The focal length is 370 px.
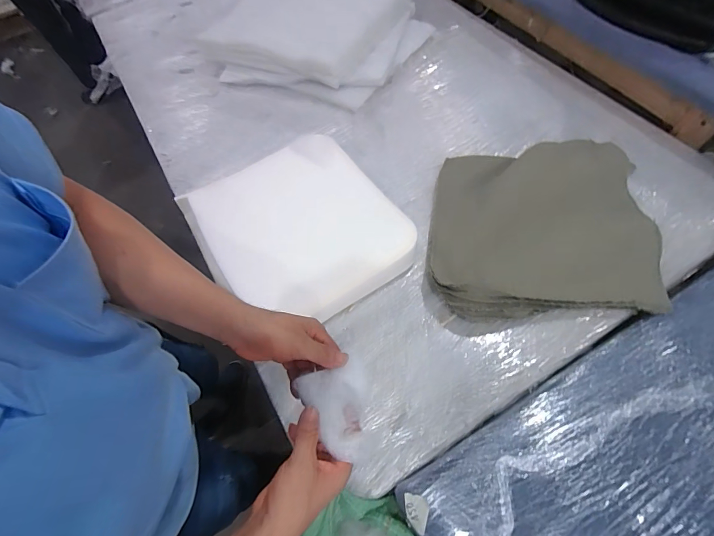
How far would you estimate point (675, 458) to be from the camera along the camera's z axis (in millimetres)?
596

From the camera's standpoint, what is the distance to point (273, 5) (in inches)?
52.09

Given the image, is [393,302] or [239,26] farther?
[239,26]

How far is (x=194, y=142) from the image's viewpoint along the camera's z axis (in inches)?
42.80

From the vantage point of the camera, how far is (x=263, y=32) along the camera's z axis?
1287 mm

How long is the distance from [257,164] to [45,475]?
84.7 cm

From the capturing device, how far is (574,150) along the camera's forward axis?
889mm

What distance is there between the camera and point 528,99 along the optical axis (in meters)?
1.078

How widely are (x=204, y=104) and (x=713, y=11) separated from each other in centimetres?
133.9

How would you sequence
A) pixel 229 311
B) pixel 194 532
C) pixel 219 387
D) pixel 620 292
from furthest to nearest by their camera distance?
pixel 219 387 → pixel 620 292 → pixel 194 532 → pixel 229 311

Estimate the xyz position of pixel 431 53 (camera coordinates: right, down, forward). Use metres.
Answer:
(0.246, -0.711, 1.222)

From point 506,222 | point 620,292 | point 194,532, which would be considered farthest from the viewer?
point 506,222

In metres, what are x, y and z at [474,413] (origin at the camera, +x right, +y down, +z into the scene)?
(0.212, 0.262, 0.664)

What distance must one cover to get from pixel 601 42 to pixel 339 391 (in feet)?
4.138

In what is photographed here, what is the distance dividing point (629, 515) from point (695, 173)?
2.663ft

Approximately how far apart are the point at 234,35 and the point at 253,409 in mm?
1327

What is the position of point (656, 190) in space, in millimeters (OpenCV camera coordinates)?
(713, -184, 875)

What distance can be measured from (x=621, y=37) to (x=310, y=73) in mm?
888

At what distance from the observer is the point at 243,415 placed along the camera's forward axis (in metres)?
1.289

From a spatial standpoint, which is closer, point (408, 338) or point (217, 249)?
point (408, 338)

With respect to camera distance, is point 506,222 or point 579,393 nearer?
point 579,393

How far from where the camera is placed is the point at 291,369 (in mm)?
505

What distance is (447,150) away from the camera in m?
1.003
